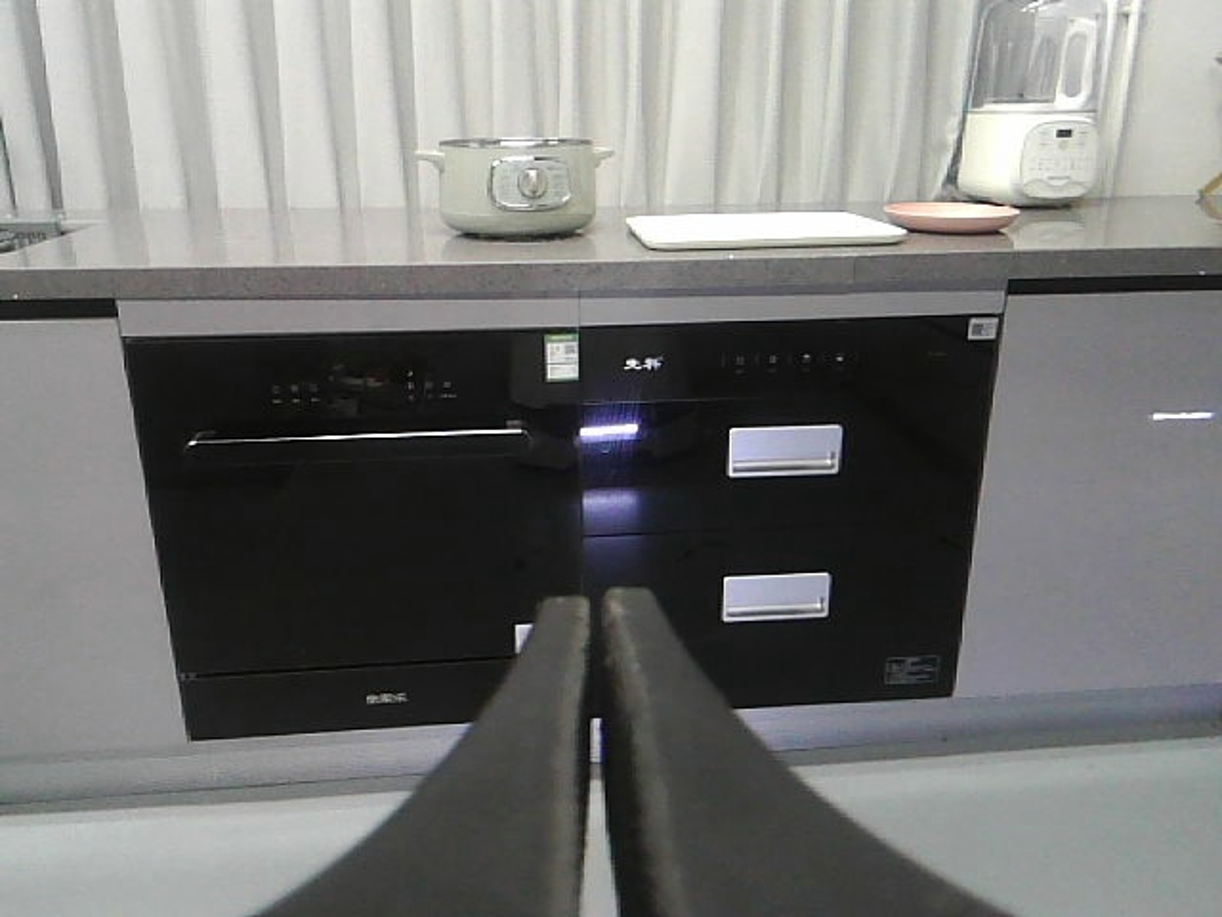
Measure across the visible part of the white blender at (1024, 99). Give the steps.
True size ≈ 22.3 cm
Edges: (970, 96), (1096, 105)
Size in the image = √((1096 − 970)² + (105 − 96)²) = 126 px
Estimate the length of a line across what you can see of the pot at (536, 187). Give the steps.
True size ≈ 23.0 cm
Edges: (440, 187), (594, 187)
Size in the image = 594 − 440 = 154 px
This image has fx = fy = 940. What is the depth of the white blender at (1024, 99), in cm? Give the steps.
Depth = focal length × true size ÷ size in the image = 940 × 22.3 ÷ 126 = 166.4 cm
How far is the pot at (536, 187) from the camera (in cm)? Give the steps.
Depth = focal length × true size ÷ size in the image = 940 × 23.0 ÷ 154 = 140.4 cm
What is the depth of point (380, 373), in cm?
126.4
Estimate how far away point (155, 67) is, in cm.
171.8
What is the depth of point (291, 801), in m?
1.472
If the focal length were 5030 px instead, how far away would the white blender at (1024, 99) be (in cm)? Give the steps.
Depth = focal length × true size ÷ size in the image = 5030 × 22.3 ÷ 126 = 890.2 cm
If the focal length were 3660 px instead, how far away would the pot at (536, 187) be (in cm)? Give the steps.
Depth = focal length × true size ÷ size in the image = 3660 × 23.0 ÷ 154 = 546.6 cm
